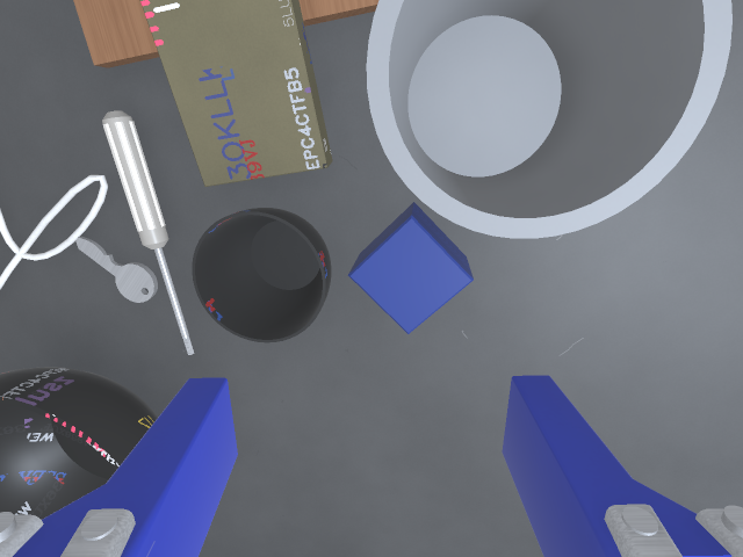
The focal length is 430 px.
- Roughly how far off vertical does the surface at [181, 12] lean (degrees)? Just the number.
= 81
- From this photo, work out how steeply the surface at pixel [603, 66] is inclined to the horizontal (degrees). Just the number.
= 90
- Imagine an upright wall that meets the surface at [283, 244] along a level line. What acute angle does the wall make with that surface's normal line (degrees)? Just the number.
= 0
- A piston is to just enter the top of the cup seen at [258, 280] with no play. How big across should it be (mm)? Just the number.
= 54
